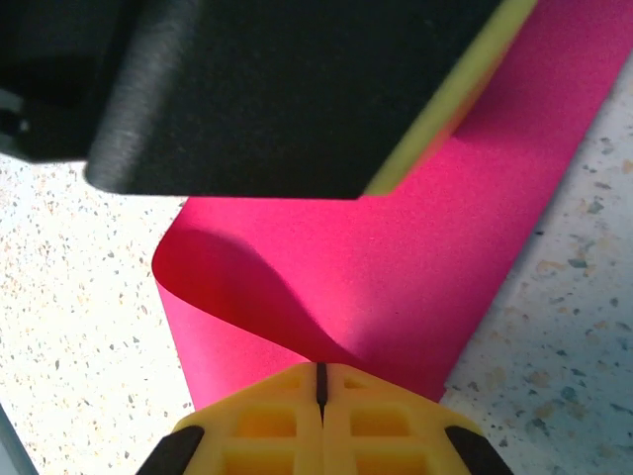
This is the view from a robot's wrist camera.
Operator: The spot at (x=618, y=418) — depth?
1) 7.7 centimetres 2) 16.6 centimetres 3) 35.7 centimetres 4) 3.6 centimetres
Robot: 1
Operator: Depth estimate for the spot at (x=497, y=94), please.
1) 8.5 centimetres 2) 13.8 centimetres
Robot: 1
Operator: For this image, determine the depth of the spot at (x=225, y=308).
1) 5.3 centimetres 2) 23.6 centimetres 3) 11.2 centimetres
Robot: 3
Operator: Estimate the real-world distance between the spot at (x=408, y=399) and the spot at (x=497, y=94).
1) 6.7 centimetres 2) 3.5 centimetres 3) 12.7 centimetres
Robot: 1
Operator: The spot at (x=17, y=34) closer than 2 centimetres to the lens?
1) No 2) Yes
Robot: 1
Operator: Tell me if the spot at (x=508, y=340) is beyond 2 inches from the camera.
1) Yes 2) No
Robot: 1
